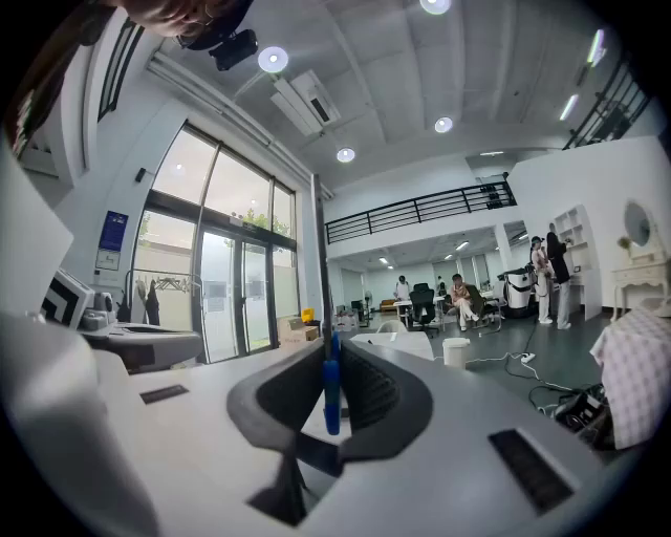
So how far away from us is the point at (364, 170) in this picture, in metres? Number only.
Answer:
4.848
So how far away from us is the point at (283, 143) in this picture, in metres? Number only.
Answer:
3.876
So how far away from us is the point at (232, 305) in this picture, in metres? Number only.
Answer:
2.421
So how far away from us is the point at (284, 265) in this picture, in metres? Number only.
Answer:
3.854
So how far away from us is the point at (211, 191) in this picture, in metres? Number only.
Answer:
2.311
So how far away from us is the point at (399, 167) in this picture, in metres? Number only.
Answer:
4.353
